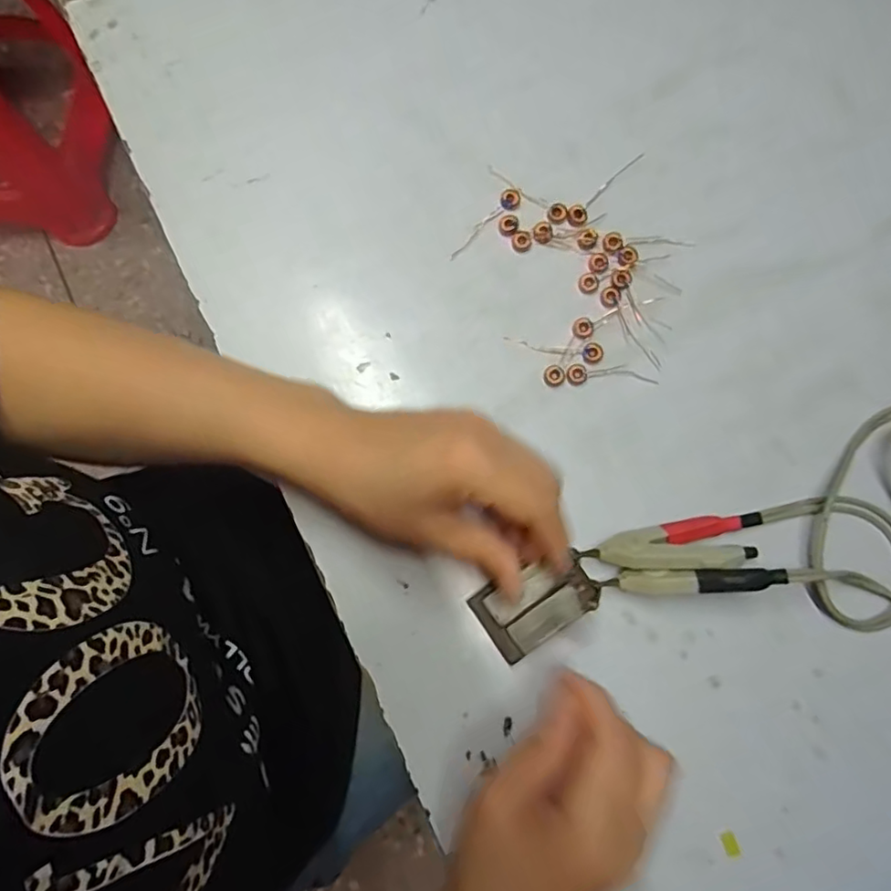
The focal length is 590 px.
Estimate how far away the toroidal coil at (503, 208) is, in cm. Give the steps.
Endpoints: (511, 187), (453, 259)
True size ~ 6.0 cm
Size in the image = sqrt((511 - 453)**2 + (259 - 187)**2) = 92 px
Distance = focal length * true size / size in the image = 590 * 6.0 / 92 = 38.5 cm
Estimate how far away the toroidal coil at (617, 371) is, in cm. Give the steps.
Endpoints: (568, 382), (657, 380)
True size ~ 5.5 cm
Size in the image = sqrt((657 - 568)**2 + (382 - 380)**2) = 89 px
Distance = focal length * true size / size in the image = 590 * 5.5 / 89 = 36.5 cm
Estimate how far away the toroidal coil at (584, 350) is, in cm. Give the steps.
Endpoints: (507, 341), (601, 345)
True size ~ 5.9 cm
Size in the image = sqrt((601 - 507)**2 + (345 - 341)**2) = 94 px
Distance = focal length * true size / size in the image = 590 * 5.9 / 94 = 37.0 cm
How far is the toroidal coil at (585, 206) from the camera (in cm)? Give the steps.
Endpoints: (568, 213), (643, 155)
True size ~ 6.2 cm
Size in the image = sqrt((643 - 568)**2 + (213 - 155)**2) = 95 px
Distance = focal length * true size / size in the image = 590 * 6.2 / 95 = 38.5 cm
